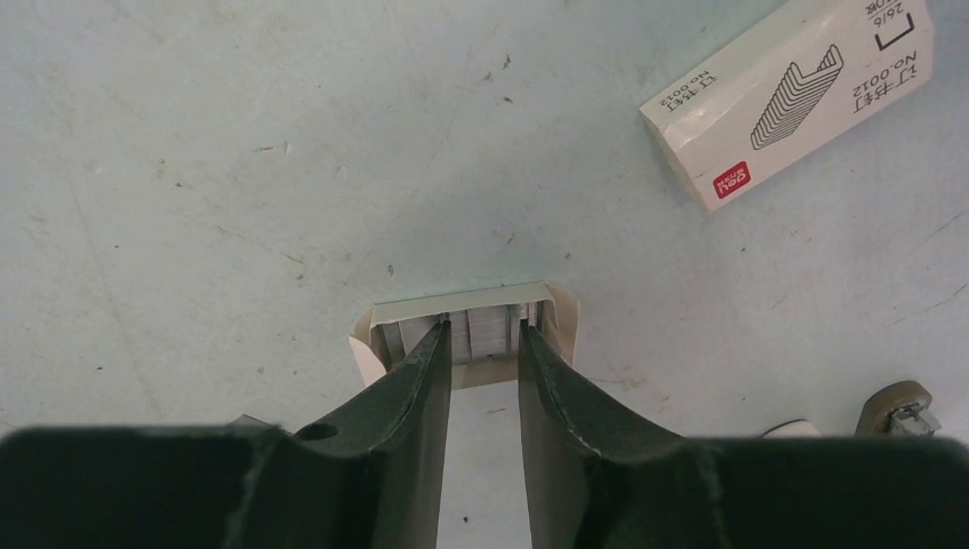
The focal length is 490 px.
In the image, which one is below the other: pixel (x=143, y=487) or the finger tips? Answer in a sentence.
Pixel (x=143, y=487) appears below the finger tips in the image.

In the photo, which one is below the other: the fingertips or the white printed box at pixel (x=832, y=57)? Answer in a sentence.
In the photo, the fingertips are below the white printed box at pixel (x=832, y=57).

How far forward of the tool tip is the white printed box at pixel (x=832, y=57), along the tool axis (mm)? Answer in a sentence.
Projected onto the approach axis, the distance from the fingertips to the white printed box at pixel (x=832, y=57) comes to 18 millimetres.

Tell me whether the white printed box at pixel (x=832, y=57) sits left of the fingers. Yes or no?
No.

